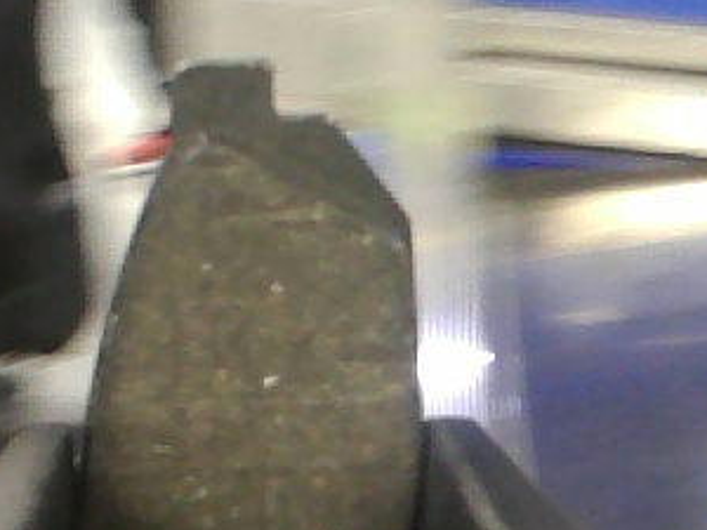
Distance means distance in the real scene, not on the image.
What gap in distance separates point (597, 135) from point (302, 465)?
2.299 ft

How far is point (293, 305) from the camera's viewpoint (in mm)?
112

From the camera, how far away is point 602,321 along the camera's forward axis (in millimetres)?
618

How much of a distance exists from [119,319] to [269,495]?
0.022 meters

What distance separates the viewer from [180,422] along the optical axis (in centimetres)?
10.8

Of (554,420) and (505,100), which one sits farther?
(505,100)

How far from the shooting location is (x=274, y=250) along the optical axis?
114mm

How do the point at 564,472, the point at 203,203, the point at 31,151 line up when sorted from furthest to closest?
the point at 31,151
the point at 564,472
the point at 203,203

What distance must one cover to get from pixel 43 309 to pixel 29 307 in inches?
0.64

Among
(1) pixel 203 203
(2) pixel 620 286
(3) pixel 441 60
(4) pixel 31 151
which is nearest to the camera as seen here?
(1) pixel 203 203

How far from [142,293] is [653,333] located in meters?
0.528

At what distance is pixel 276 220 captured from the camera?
0.115m

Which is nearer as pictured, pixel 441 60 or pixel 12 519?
pixel 12 519

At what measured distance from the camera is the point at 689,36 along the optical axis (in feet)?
2.596

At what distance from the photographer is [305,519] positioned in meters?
0.109

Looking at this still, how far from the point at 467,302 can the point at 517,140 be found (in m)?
0.204

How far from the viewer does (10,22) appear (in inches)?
47.18

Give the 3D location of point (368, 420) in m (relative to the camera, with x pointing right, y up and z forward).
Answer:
(0.001, -0.015, 0.111)

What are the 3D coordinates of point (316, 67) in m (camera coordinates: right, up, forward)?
(-0.025, 0.137, 0.799)

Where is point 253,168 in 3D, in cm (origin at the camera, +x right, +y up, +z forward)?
(-1.0, 1.0, 11.6)

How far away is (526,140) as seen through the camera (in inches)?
31.76

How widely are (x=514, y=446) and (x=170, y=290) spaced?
436mm

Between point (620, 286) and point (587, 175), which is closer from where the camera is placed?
point (620, 286)
